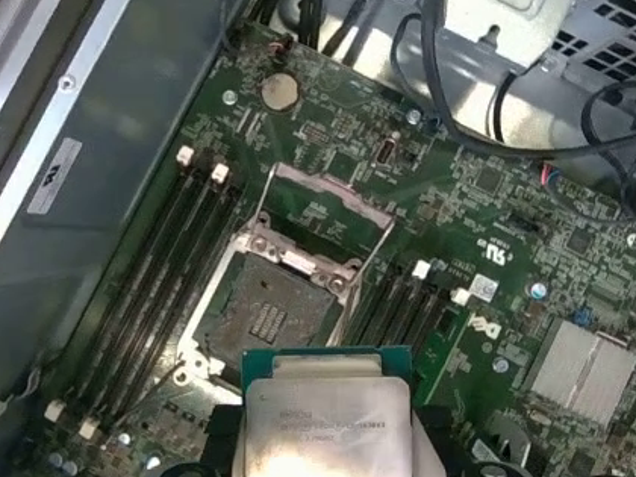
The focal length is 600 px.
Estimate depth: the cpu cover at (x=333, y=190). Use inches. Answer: The depth is 12.5 in.
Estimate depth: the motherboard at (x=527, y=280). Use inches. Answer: The depth is 12.9 in.
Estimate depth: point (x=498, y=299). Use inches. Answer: The depth is 12.9 in.
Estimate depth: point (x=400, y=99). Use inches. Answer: The depth is 12.7 in.
